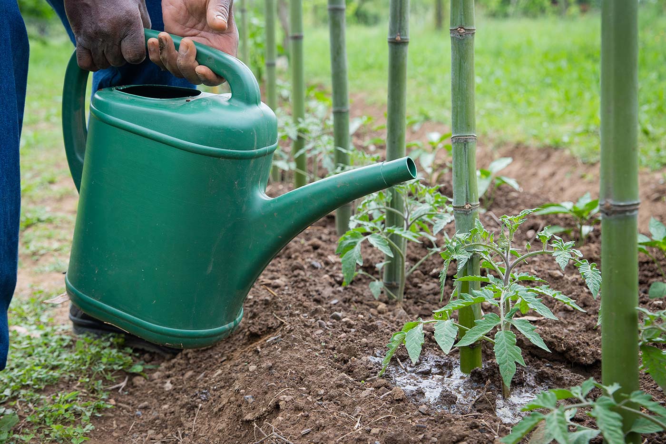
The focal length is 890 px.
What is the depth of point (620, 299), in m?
0.843
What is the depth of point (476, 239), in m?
0.990
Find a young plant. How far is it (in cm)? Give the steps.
Position in the image: (498, 293)
Edges: (380, 373), (572, 243)
Span in pixels = sqrt((572 - 380)^2 + (373 - 243)^2) = 232 px
Actual span: about 24.8 cm
Depth = focal length * actual span / span in pixels = 890 * 24.8 / 232 = 95.1 cm
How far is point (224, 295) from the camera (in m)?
1.013
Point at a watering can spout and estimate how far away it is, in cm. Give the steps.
Position in the image: (329, 196)
Edges: (260, 222), (412, 161)
Span in pixels = sqrt((412 - 260)^2 + (222 - 161)^2) = 164 px
Actual span: about 18.0 cm
Depth = focal length * actual span / span in pixels = 890 * 18.0 / 164 = 97.7 cm
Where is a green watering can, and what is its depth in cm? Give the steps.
Position in the image: (185, 202)
Edges: (68, 288), (276, 133)
Span in pixels = sqrt((276 - 68)^2 + (288 - 133)^2) = 259 px
Actual span: about 28.5 cm
Depth = focal length * actual span / span in pixels = 890 * 28.5 / 259 = 97.9 cm
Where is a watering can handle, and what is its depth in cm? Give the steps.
Position in the image: (80, 83)
Edges: (63, 121), (246, 66)
Span in pixels = sqrt((246 - 63)^2 + (121 - 66)^2) = 191 px
Actual span: about 23.4 cm
Depth = focal length * actual span / span in pixels = 890 * 23.4 / 191 = 109.0 cm
